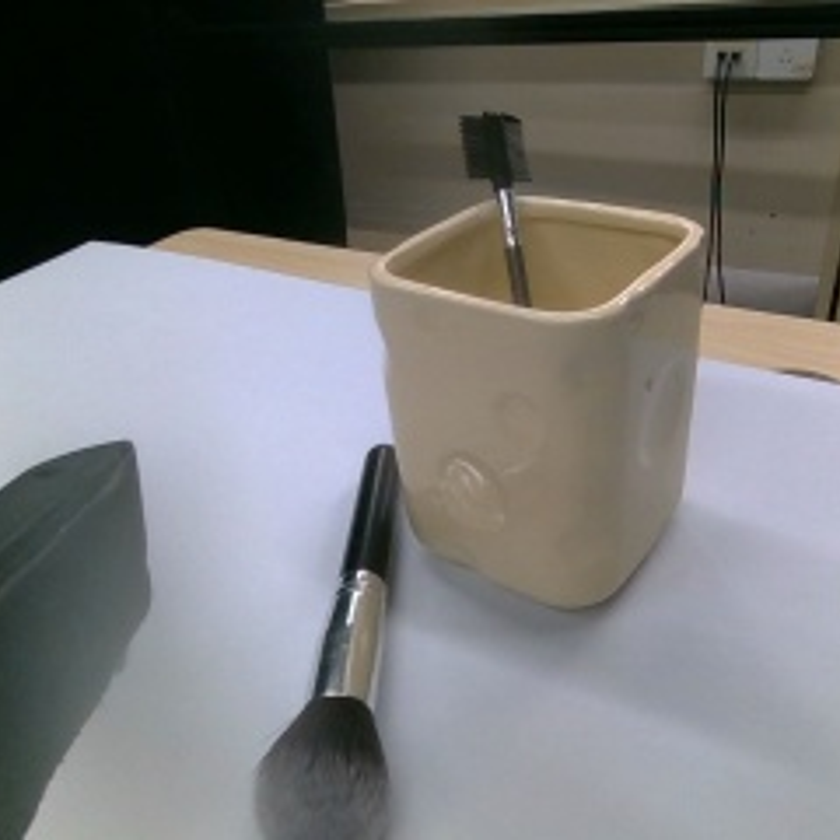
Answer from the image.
[INFO] the cream square cup near (540,393) grasp width: 0.095 m
